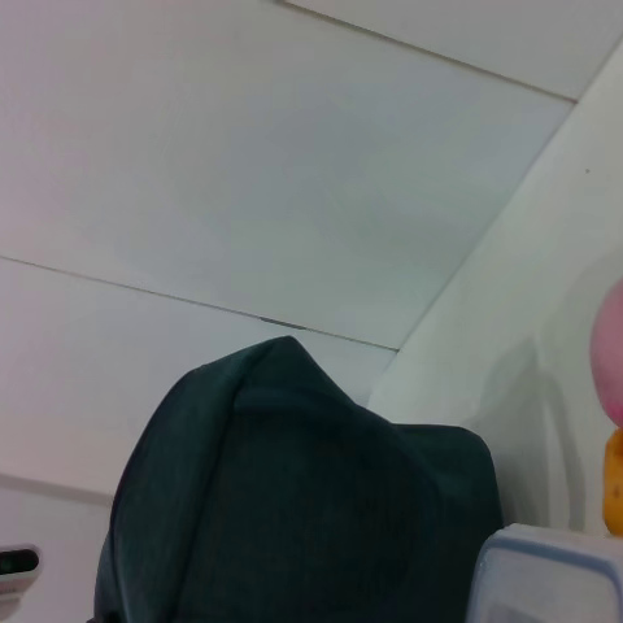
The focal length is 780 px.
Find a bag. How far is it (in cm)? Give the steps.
Pixel: (293, 493)
Endpoints: (121, 479), (495, 479)
Apparent size = 495 - 121 = 374 px
Actual size ~ 17.9 cm
Distance = focal length * actual size / apparent size = 780 * 17.9 / 374 = 37.3 cm
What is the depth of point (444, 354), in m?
0.654
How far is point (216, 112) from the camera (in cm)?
52.0
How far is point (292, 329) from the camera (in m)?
0.753
